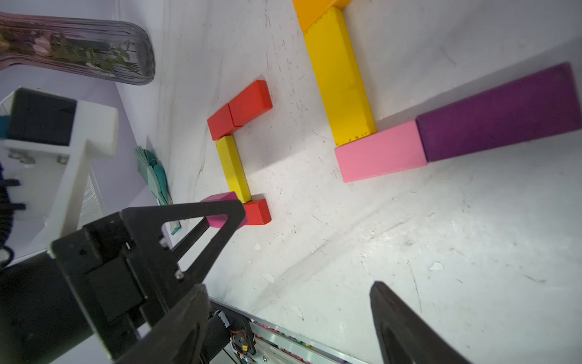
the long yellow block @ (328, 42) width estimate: 0.031 metres
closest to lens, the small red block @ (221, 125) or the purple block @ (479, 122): The purple block
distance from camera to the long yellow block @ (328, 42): 0.153 metres
